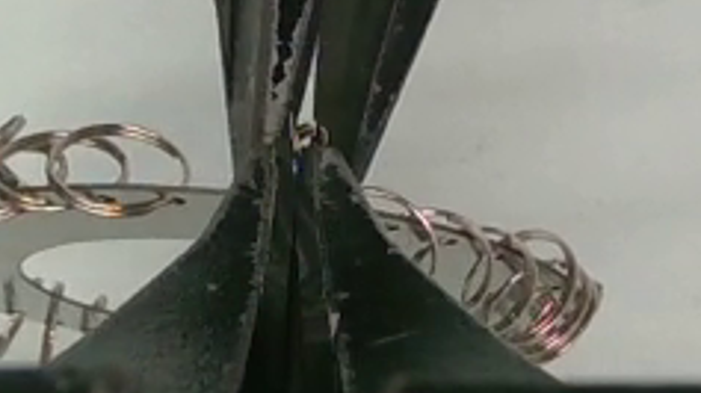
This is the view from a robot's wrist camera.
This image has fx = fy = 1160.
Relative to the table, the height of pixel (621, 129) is 0.000 m.
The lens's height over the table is 0.416 m.
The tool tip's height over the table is 0.276 m.
